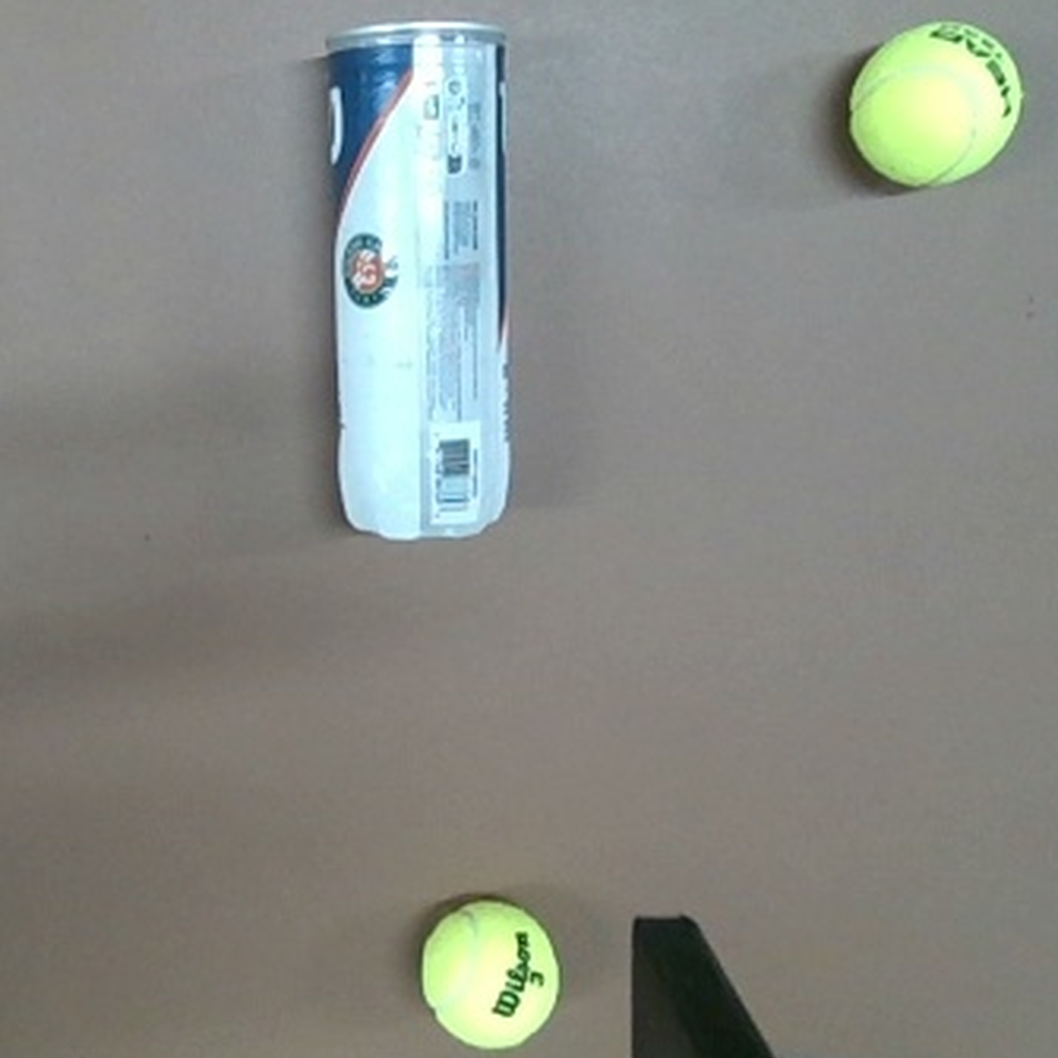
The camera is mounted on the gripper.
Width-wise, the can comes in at 7.0 cm.
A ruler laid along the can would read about 20.4 cm.
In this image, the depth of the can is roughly 47.3 cm.
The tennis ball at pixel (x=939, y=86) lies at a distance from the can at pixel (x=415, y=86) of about 21.5 cm.
